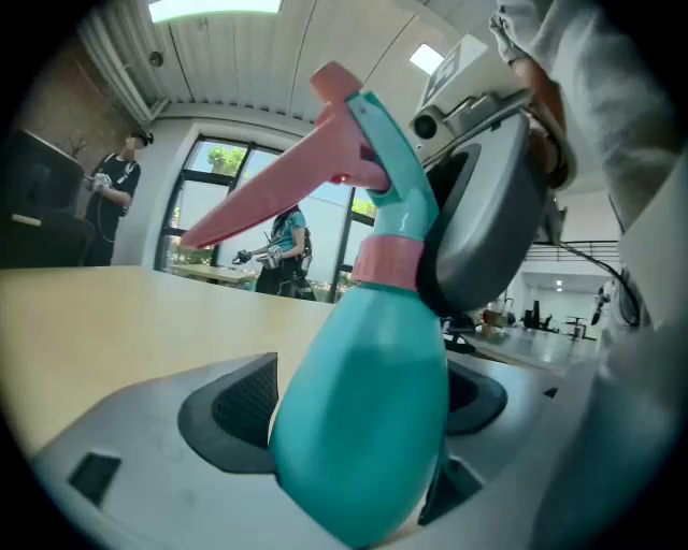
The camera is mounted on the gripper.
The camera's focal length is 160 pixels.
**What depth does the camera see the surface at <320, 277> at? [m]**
about 2.42 meters

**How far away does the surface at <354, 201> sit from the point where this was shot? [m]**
about 2.51 meters

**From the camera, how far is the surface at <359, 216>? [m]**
about 2.56 meters

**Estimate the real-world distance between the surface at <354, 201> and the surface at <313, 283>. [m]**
about 1.47 meters

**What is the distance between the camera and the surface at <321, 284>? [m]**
about 2.43 meters

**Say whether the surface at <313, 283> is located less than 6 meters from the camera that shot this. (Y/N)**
Y

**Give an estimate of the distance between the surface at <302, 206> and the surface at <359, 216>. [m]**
about 0.92 meters

